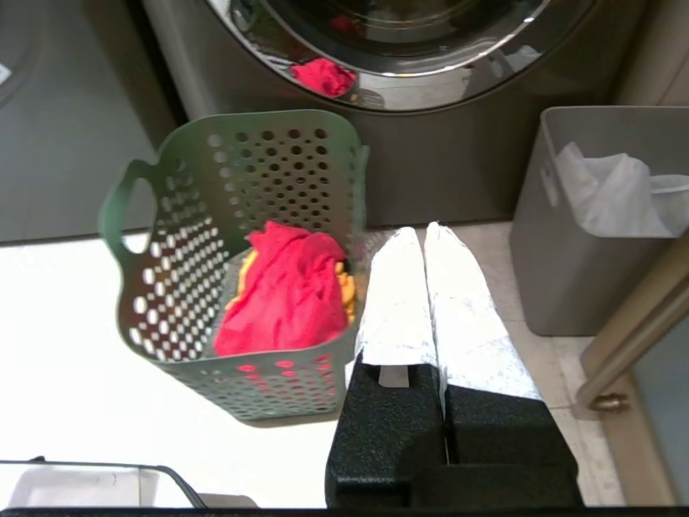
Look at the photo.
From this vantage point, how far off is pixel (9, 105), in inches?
28.4 inches
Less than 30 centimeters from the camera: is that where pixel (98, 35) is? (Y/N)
N
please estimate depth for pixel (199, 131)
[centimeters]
69.4 centimeters
